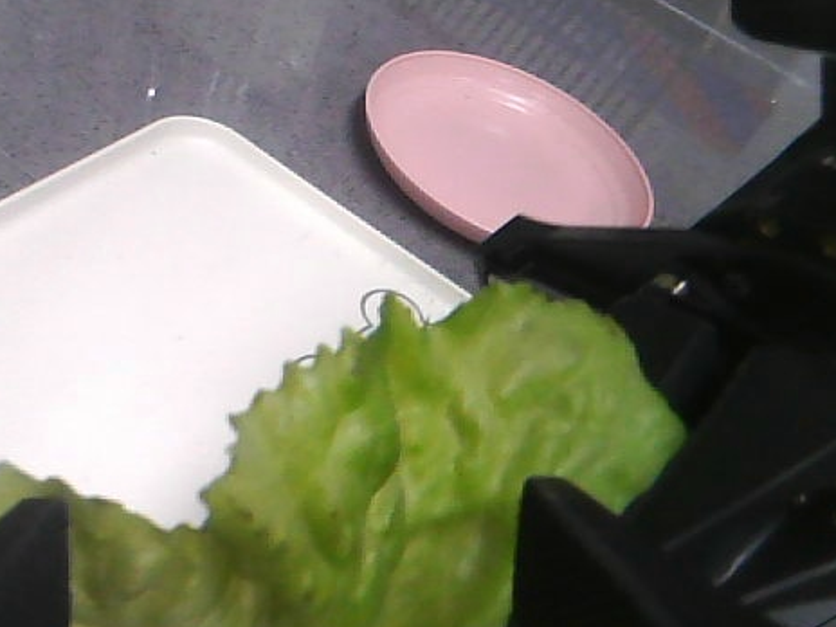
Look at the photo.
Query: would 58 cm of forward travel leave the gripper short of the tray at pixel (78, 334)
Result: No.
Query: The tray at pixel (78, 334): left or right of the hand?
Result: Left.
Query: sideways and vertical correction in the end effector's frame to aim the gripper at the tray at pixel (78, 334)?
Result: Left by 9.0 cm, down by 8.1 cm.
